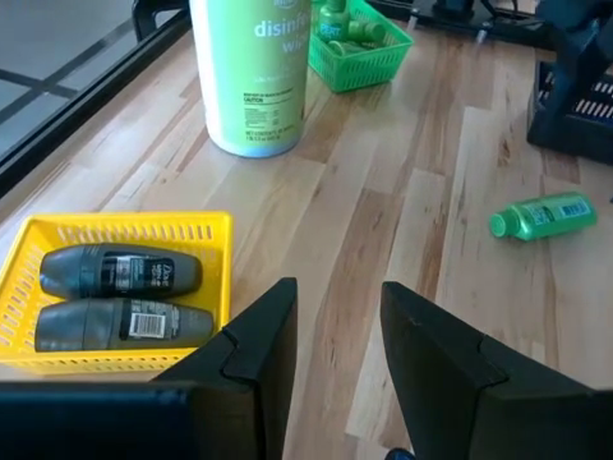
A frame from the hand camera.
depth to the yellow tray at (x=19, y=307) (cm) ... 27.6
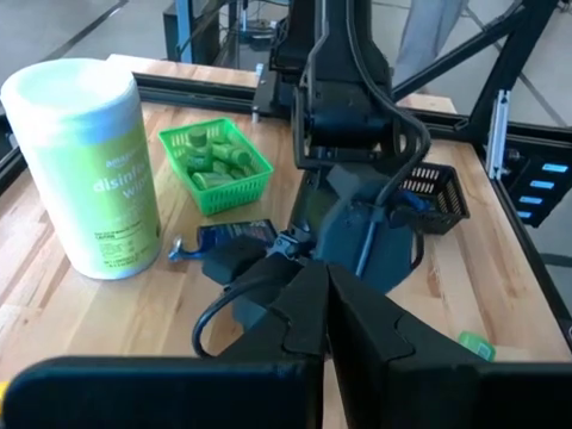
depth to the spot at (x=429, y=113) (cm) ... 77.4
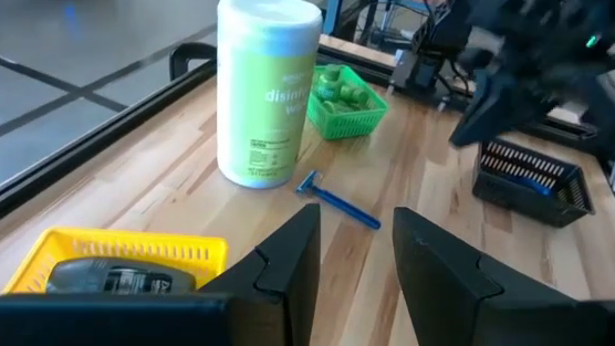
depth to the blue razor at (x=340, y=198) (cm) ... 46.8
